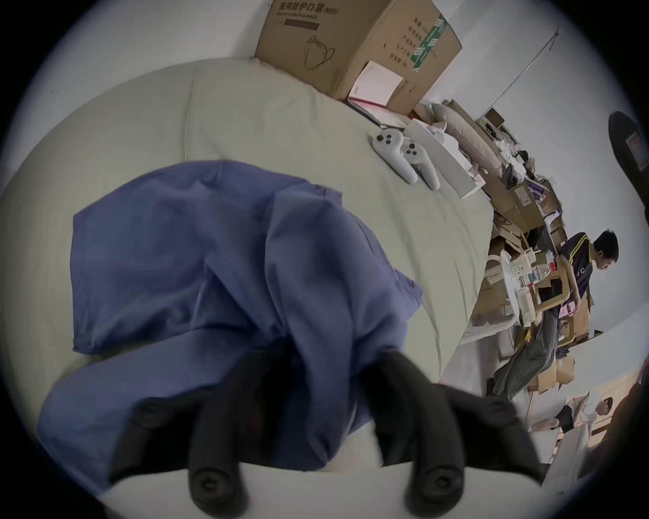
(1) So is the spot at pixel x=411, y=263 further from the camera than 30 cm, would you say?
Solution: no
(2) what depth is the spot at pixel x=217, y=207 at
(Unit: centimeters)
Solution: about 13.6 cm
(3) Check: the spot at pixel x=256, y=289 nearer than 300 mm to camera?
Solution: yes
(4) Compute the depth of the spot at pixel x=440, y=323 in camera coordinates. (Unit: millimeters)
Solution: about 213 mm
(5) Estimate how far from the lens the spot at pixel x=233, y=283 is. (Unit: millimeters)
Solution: about 120 mm
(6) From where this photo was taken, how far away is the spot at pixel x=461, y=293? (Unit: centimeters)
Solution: about 25.8 cm
